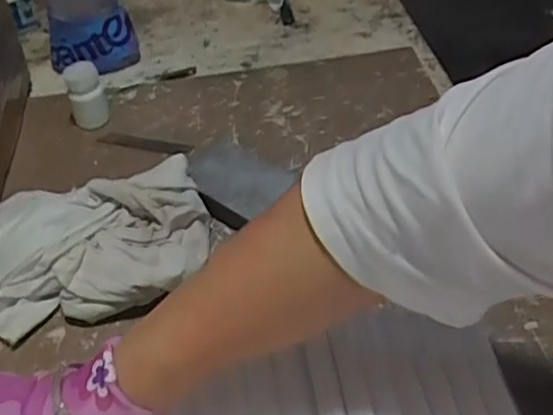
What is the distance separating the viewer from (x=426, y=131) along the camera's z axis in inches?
12.13

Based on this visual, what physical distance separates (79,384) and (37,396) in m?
0.031

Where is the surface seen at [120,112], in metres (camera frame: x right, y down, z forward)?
(-0.172, -0.105, 0.709)

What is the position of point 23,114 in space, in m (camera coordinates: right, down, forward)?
(-0.286, -0.105, 0.722)

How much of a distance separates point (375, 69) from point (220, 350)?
17.62 inches

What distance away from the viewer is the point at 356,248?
12.94 inches

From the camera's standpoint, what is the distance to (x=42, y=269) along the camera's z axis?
0.508 m

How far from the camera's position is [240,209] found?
56.9 centimetres

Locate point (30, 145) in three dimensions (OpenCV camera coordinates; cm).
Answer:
(-27.1, -6.8, 70.2)

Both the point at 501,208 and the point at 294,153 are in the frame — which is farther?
the point at 294,153

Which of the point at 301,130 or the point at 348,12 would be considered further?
the point at 348,12

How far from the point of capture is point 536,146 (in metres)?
0.268

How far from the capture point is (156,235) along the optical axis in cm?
53.9

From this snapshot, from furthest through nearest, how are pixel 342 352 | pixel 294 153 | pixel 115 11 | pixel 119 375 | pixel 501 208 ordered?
pixel 115 11
pixel 294 153
pixel 342 352
pixel 119 375
pixel 501 208

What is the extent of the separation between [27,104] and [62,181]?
12.4cm

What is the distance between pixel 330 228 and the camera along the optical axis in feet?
1.081

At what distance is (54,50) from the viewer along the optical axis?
0.812 meters

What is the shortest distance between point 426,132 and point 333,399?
0.793ft

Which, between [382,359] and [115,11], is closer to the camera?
[382,359]

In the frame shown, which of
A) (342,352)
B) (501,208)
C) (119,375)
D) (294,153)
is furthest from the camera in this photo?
(294,153)

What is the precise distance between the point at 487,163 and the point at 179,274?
289 millimetres

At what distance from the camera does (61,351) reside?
1.621 ft

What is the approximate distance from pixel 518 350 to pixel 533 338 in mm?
16
